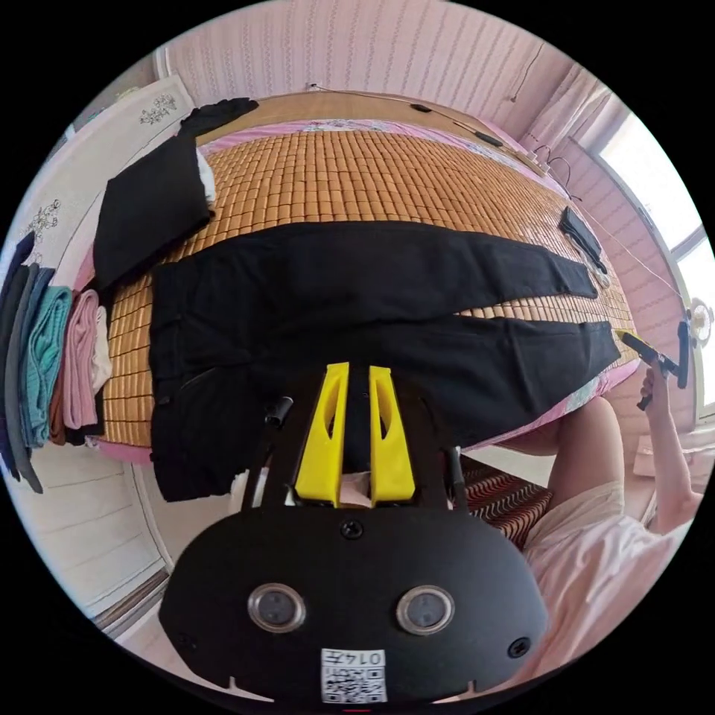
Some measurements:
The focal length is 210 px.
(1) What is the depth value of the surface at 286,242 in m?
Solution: About 0.276 m.
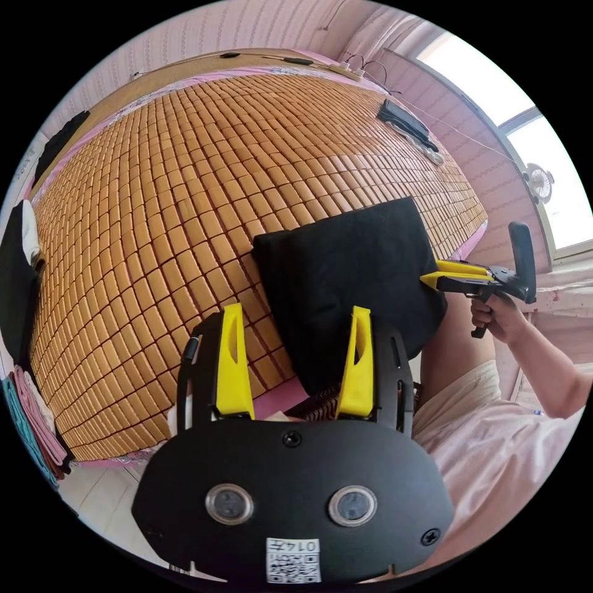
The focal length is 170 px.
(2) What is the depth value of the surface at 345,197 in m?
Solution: About 0.250 m.
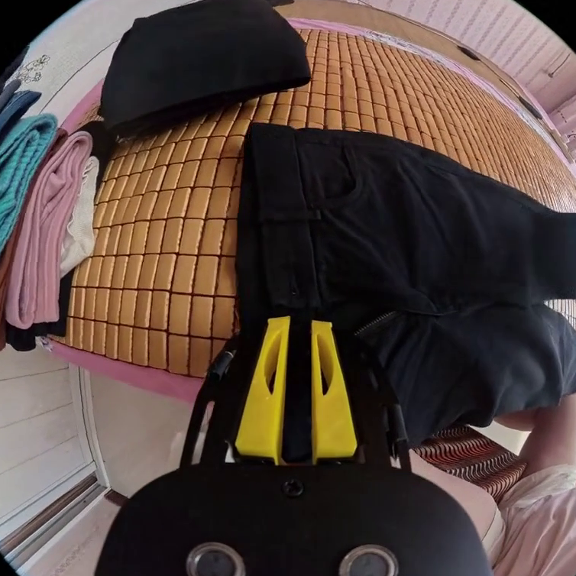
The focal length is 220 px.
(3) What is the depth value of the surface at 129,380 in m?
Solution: About 0.208 m.
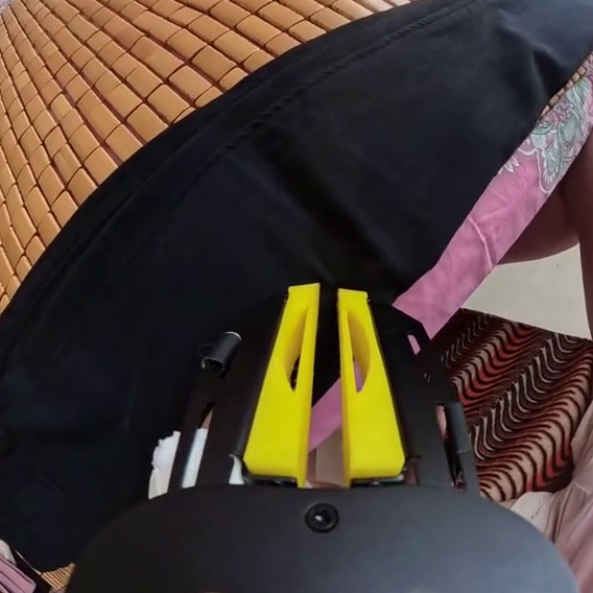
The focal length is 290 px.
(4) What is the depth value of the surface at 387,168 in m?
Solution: About 0.169 m.
